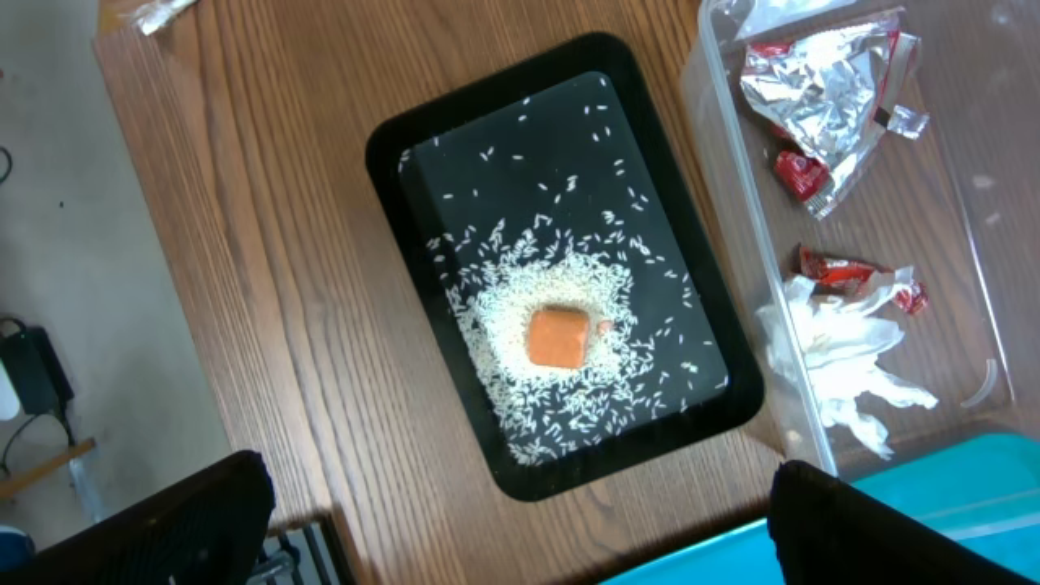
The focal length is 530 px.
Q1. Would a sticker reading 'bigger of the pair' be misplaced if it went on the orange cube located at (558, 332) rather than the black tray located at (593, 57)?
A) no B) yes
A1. B

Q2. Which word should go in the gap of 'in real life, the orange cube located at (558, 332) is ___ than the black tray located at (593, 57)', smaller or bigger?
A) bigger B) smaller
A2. B

